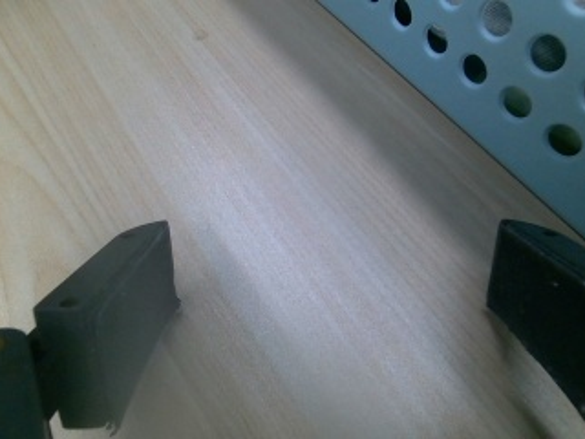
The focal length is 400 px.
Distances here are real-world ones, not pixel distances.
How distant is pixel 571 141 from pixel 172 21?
0.477ft

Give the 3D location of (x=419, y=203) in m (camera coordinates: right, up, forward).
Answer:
(0.037, 0.004, 0.114)

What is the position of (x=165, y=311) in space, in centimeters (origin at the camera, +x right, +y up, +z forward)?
(-2.9, -2.1, 9.2)

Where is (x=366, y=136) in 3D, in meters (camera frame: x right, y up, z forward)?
(0.024, 0.027, 0.127)

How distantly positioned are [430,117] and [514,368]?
0.078 metres

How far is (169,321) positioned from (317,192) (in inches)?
2.11

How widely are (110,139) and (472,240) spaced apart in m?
0.115

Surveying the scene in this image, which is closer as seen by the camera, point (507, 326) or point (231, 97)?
point (507, 326)

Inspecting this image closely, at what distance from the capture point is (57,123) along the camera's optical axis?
134 mm

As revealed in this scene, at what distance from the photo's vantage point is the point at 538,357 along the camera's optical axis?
0.242ft

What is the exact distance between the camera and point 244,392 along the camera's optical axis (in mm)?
92

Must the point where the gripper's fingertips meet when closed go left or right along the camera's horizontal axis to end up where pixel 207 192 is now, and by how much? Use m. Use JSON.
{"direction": "left", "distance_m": 0.035}

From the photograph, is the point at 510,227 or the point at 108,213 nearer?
the point at 510,227

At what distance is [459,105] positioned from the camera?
0.388 ft

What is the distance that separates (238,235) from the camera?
0.366 ft

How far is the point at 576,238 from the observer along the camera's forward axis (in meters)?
0.105

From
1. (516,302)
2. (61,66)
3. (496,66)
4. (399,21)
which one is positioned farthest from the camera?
(61,66)

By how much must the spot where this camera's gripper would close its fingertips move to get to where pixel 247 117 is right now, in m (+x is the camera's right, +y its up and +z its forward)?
(-0.025, 0.040, 0.020)

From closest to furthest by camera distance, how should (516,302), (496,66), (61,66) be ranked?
(516,302), (496,66), (61,66)

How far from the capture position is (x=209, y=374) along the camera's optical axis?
9.4cm

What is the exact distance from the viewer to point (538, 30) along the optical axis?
87 mm

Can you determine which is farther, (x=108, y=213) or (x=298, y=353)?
(x=108, y=213)

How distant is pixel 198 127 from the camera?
0.131m

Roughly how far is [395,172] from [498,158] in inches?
1.18

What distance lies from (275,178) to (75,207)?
5.9 centimetres

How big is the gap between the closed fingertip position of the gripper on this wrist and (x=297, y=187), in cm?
1.9

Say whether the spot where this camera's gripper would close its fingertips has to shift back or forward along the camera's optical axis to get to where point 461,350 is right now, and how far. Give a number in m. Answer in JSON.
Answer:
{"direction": "back", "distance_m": 0.017}
